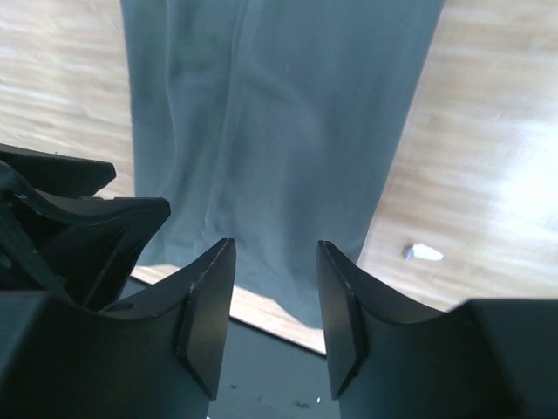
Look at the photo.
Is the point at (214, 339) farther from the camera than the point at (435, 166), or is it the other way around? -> the point at (435, 166)
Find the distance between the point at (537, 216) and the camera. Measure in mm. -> 169 mm
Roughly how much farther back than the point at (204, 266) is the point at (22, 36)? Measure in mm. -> 160 mm
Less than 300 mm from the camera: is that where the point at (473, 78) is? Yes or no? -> yes
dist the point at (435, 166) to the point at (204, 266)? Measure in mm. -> 135 mm
